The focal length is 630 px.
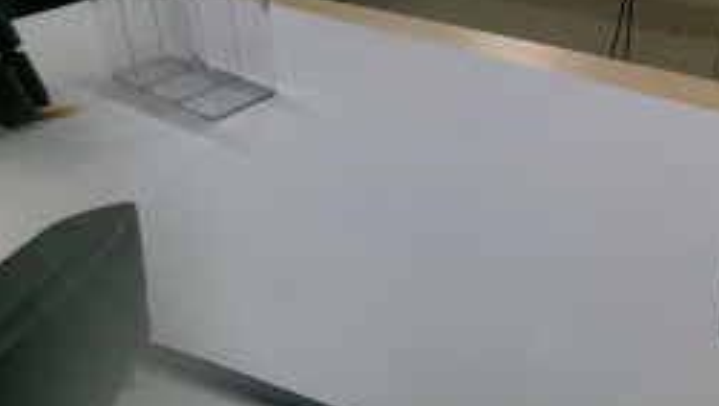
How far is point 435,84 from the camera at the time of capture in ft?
1.43

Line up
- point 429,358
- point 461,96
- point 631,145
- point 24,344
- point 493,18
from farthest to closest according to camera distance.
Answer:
point 493,18, point 461,96, point 631,145, point 429,358, point 24,344

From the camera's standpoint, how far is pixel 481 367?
0.744 ft

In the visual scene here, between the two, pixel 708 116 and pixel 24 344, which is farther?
pixel 708 116

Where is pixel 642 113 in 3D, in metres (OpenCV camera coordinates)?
(0.179, -0.057, 0.388)

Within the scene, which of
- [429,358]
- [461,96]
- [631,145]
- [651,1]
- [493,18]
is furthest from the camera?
[493,18]

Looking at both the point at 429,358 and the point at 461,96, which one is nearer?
the point at 429,358

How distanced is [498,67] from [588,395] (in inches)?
11.77

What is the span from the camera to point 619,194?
314 mm

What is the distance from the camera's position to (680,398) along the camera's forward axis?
0.21m

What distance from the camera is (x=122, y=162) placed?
0.36m

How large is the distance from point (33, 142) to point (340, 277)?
23.6cm

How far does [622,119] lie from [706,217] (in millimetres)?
106

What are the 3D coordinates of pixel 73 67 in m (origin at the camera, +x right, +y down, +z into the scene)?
(-0.223, -0.106, 0.488)

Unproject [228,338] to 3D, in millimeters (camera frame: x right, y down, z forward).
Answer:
(-51, 52, 245)

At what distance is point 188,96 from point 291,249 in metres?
0.17

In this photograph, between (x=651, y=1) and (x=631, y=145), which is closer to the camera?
(x=631, y=145)

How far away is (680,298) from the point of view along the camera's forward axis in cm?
25.0

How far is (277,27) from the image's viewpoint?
0.55m

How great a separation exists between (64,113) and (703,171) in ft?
1.29

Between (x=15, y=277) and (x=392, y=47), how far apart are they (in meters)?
0.46

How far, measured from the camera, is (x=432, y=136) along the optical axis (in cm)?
37.3

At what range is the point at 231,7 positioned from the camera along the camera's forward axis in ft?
1.27
